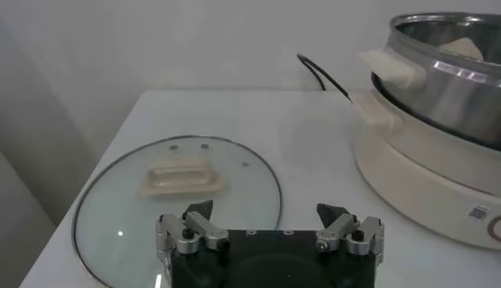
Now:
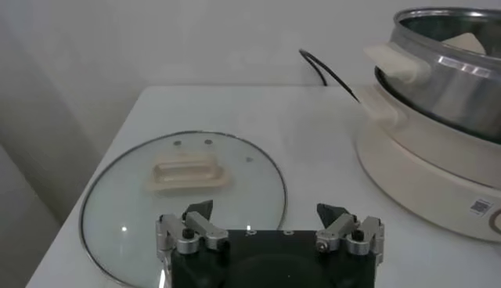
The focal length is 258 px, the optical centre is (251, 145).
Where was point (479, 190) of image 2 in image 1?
[477, 196]
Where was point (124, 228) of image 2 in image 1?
[119, 233]
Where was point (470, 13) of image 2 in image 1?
[467, 18]
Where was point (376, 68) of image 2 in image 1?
[372, 73]
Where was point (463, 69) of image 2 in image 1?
[458, 74]
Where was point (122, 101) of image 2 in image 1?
[120, 105]
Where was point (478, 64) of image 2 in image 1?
[474, 69]
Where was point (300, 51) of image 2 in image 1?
[298, 56]
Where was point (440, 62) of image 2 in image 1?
[436, 67]
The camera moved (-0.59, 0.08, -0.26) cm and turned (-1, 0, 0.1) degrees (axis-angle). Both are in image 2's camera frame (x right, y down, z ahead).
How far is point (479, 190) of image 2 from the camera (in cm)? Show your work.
In image 1: (477, 196)
Lens distortion: small
Without the rotation = (477, 196) rotated by (1, 0, -0.1) degrees = (476, 191)
Shift in x = 476 - 479 = -3 px, too small to triangulate
Depth by eye ≈ 29.2 cm
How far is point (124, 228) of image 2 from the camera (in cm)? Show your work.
In image 1: (119, 233)
Lens distortion: small
Without the rotation = (119, 233) rotated by (1, 0, -0.1) degrees = (120, 228)
Shift in x = 120 - 124 = -4 px, too small to triangulate
Depth by eye ≈ 32.2 cm
